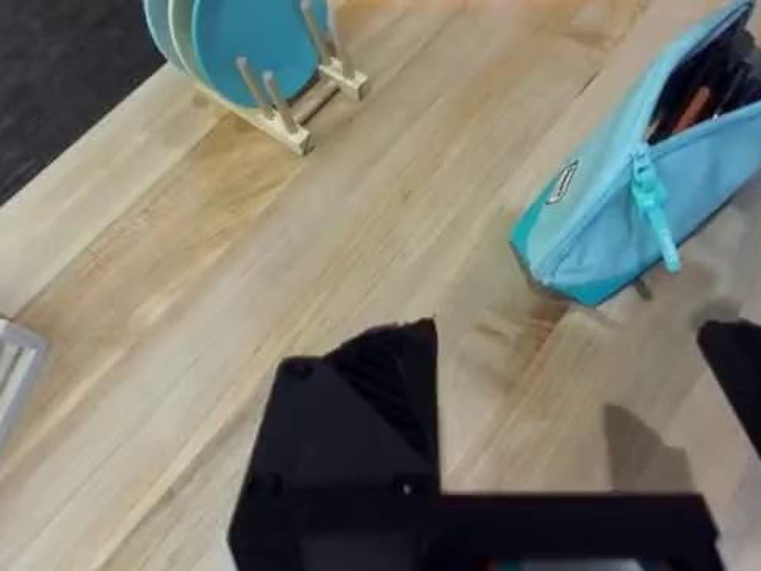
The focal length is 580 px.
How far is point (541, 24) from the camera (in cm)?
49.2
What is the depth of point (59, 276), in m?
0.425
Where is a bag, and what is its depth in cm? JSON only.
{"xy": [646, 180], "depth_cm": 31.7}
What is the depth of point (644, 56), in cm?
47.1
